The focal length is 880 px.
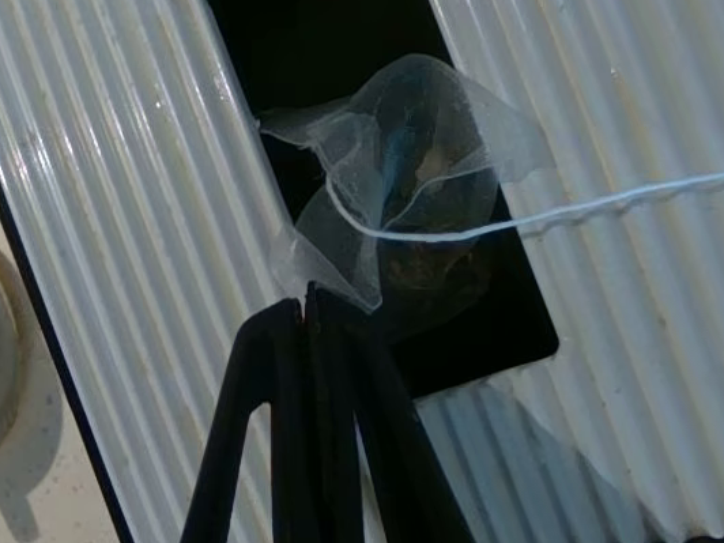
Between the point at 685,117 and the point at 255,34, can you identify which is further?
the point at 255,34

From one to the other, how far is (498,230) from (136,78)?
0.059 metres

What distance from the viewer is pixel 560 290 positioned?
0.114m

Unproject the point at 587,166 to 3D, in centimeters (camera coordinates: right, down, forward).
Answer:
(2.7, -1.2, 11.2)

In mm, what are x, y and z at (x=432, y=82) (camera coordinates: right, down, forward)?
(8, -24, 117)

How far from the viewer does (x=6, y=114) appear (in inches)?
5.61

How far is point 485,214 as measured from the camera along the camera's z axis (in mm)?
117

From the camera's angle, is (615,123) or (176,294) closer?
(615,123)

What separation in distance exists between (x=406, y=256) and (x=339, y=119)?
0.068 feet

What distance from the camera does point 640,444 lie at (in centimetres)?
11.1

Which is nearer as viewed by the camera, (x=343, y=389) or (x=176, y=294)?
(x=343, y=389)

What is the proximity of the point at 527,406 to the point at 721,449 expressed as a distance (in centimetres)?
2.3

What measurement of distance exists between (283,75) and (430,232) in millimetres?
31

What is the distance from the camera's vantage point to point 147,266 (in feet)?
0.441

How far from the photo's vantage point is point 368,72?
0.403ft

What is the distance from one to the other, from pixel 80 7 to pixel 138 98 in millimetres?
18

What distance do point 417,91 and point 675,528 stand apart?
0.064 meters

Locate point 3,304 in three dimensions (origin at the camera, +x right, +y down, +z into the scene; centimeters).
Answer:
(-14.4, 1.2, 33.6)

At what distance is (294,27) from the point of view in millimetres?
126

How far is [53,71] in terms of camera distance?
5.48 inches

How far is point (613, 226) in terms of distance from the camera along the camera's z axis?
11.1 cm
